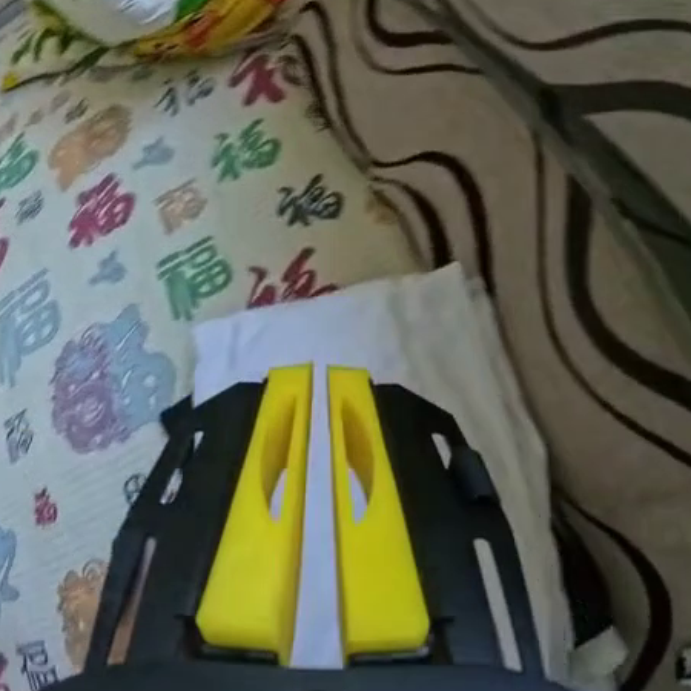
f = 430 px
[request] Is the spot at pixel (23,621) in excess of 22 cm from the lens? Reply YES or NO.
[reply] YES
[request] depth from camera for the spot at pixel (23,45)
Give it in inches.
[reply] 27.9 in
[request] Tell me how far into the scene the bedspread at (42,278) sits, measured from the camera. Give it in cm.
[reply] 51.4 cm
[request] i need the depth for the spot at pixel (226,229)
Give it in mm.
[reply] 499 mm
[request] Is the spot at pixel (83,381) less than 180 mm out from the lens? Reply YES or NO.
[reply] NO
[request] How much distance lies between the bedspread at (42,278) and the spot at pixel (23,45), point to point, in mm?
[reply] 731 mm
